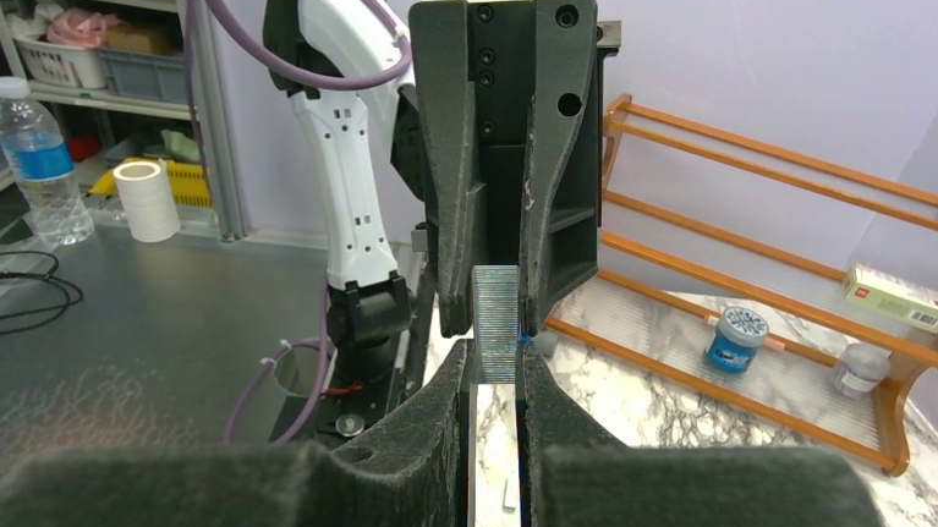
From one end to the other, the tape roll is roughly 11.6 centimetres.
The tape roll lies at roughly 74.1 centimetres from the camera.
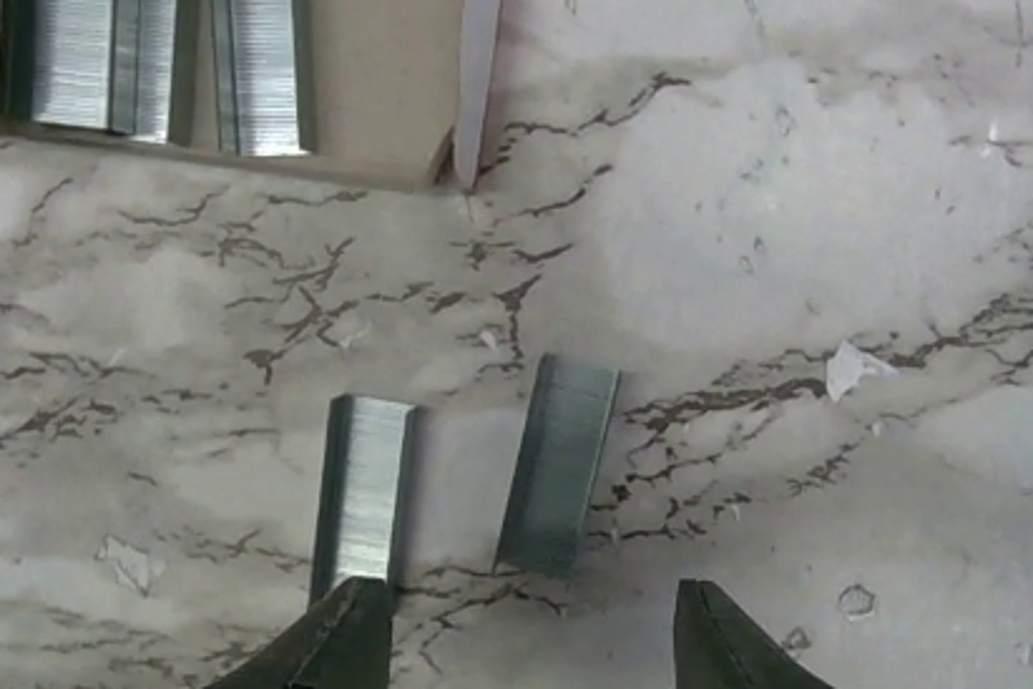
From one end to the other, the strip seen at (x=579, y=385) is roughly 3.4 centimetres.
The strip seen at (x=579, y=385) lies at roughly 17.3 centimetres from the camera.
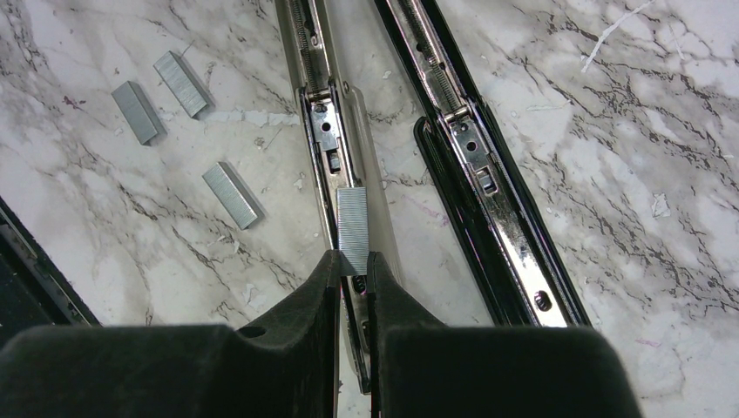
From one end to the other, the grey staple strip seen at (x=352, y=195) is roughly 3.6 centimetres.
The grey staple strip seen at (x=352, y=195) lies at roughly 15.3 centimetres from the camera.
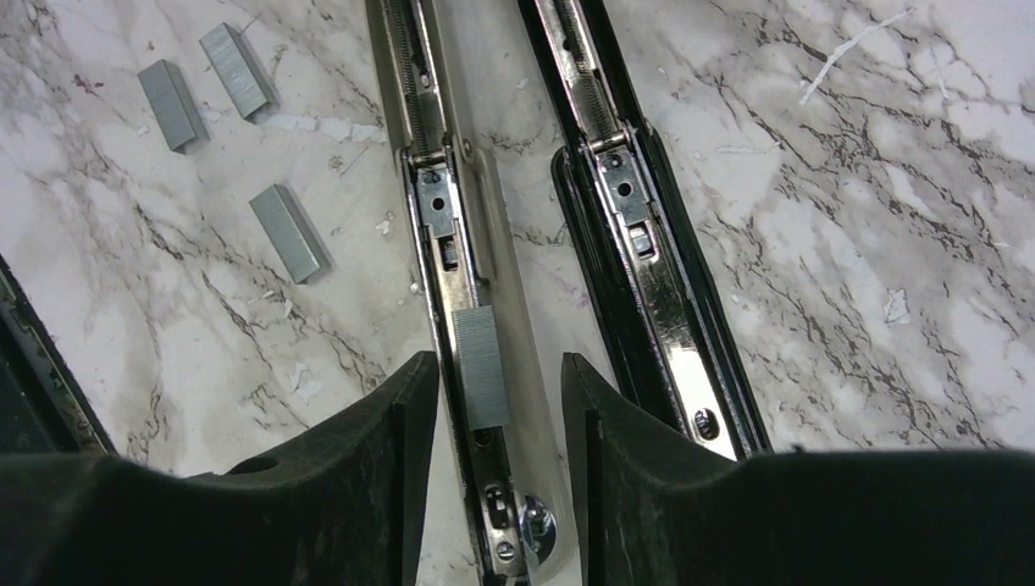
The grey staple strip seen at (x=472, y=320) lies at roughly 15.8 centimetres from the camera.
